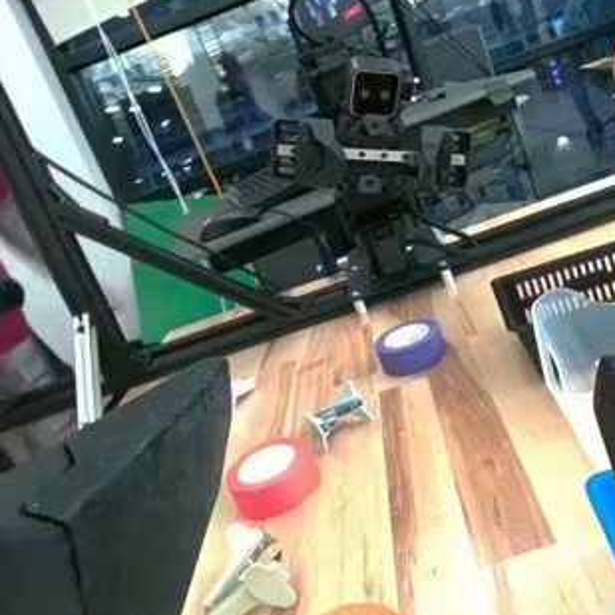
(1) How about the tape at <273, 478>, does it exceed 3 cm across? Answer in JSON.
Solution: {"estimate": true}
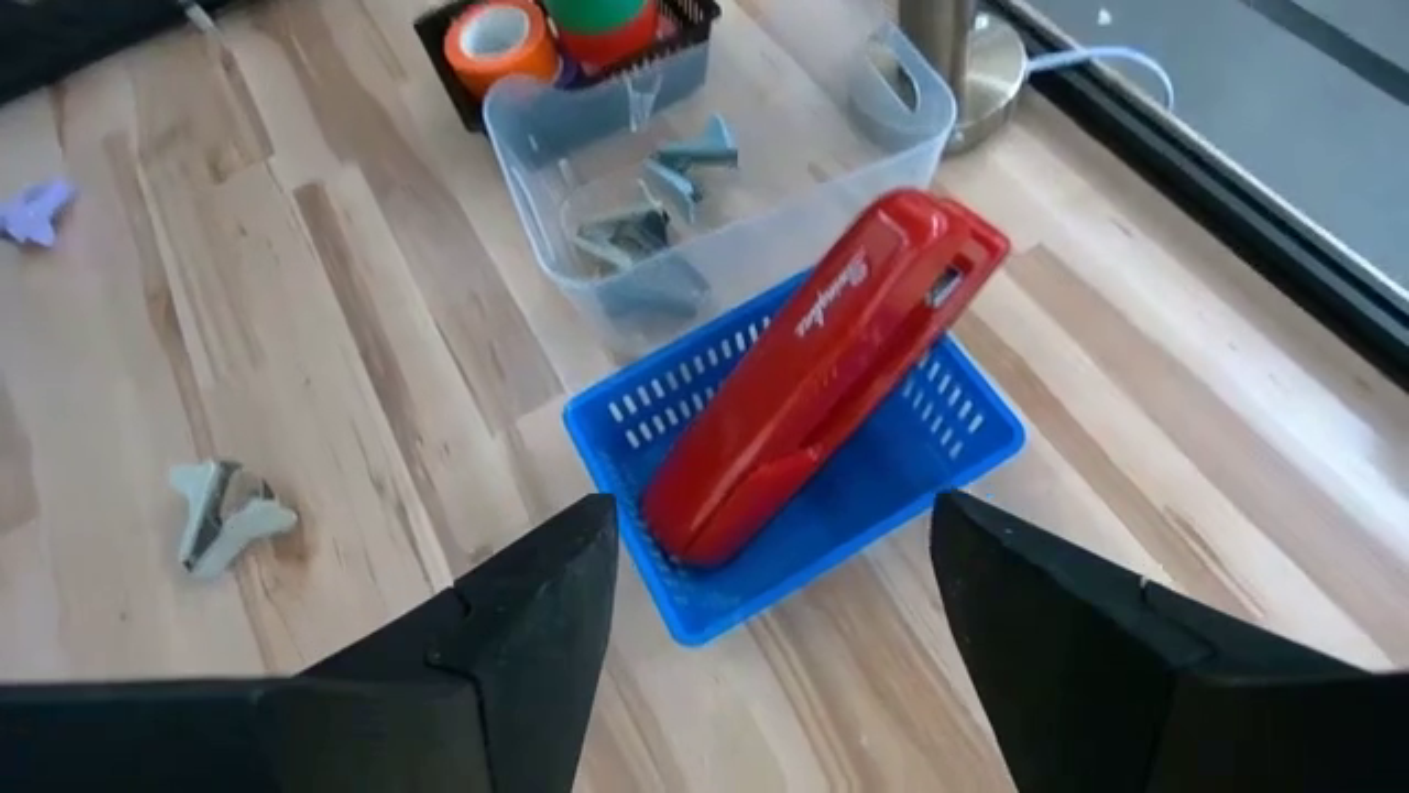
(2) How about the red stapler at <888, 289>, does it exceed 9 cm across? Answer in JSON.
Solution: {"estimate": false}
